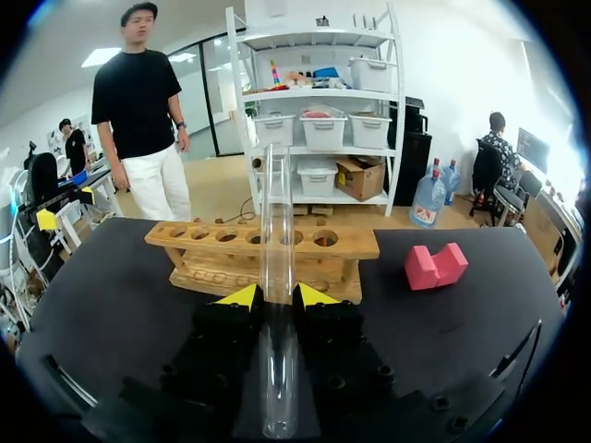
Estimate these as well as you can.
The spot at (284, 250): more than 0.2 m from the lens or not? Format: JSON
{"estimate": false}
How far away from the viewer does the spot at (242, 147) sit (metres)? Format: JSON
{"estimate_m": 3.25}
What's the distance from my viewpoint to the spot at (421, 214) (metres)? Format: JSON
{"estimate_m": 1.30}
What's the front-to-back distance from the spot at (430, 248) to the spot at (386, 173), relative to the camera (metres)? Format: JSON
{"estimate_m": 1.26}
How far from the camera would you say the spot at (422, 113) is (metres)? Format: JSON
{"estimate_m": 1.33}
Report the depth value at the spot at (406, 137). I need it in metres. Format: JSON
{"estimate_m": 1.25}
